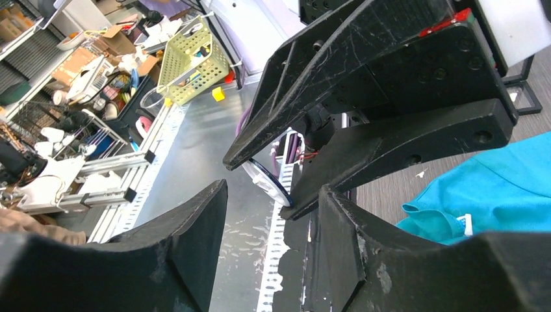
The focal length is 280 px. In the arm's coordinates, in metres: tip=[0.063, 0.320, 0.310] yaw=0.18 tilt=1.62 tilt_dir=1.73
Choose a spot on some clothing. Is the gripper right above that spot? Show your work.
Clothing: at (496, 188)
Spot straight below the gripper: (285, 209)
Error right in the picture ≈ 0.218 m
Error up in the picture ≈ 0.135 m
Picture right, in the arm's axes = (cos(yaw), sin(yaw)) = (cos(0.18), sin(0.18)) = (0.984, 0.179)
Picture up, in the arm's axes = (-sin(yaw), cos(yaw)) = (-0.179, 0.984)
Move = error right × picture right + error up × picture up = 0.218 × (0.984, 0.179) + 0.135 × (-0.179, 0.984) = (0.190, 0.172) m
Target = tip + move = (0.063, 0.320) + (0.190, 0.172) = (0.253, 0.492) m
Length of the move = √(0.190² + 0.172²) = 0.256 m
Lined up (within 0.02 m)? 0.256 ≥ 0.02, so no
